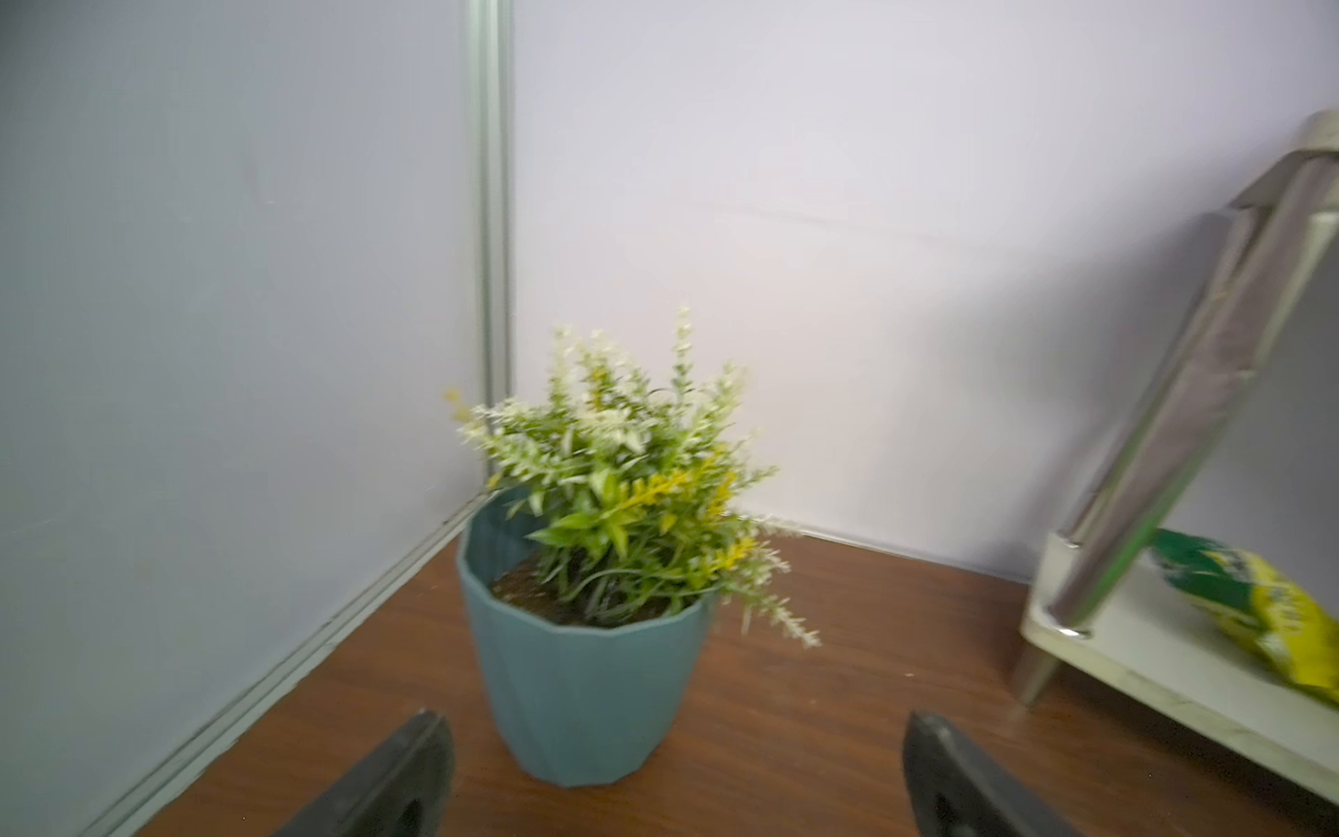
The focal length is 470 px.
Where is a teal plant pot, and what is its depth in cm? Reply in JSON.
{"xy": [583, 687], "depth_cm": 20.3}
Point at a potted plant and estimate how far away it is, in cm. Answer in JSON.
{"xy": [565, 640], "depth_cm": 19.1}
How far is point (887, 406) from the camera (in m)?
0.471
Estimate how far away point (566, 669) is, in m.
0.198
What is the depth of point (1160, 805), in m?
0.283
